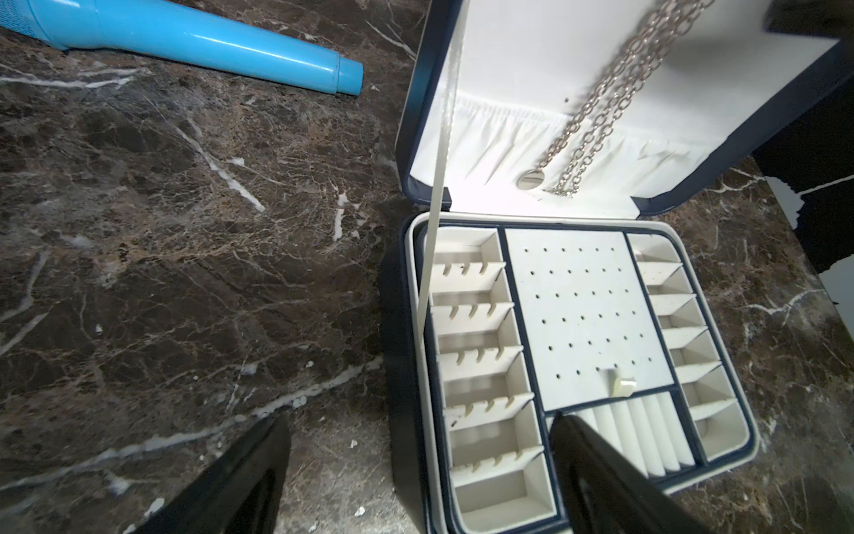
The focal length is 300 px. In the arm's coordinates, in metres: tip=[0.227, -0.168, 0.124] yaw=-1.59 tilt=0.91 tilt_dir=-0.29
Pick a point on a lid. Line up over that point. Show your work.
Lid: pixel (736, 78)
Spot straight below the gripper: (363, 411)
Offset right in the image ≈ 0.180 m
Offset up in the image ≈ 0.168 m
Image right, in the arm's axes = (cos(yaw), sin(yaw)) = (cos(-1.59), sin(-1.59)) = (-0.019, -1.000)
Image up, in the arm's axes = (-sin(yaw), cos(yaw)) = (1.000, -0.019)
Move = offset right × image right + offset up × image up = 0.180 × (-0.019, -1.000) + 0.168 × (1.000, -0.019) = (0.165, -0.183) m
Goal = tip + move = (0.227, -0.168) + (0.165, -0.183) = (0.392, -0.351) m
Distance to move = √(0.165² + (-0.183)²) = 0.246 m
Lined up before the move (within 0.02 m)? 0.246 ≥ 0.02, so no
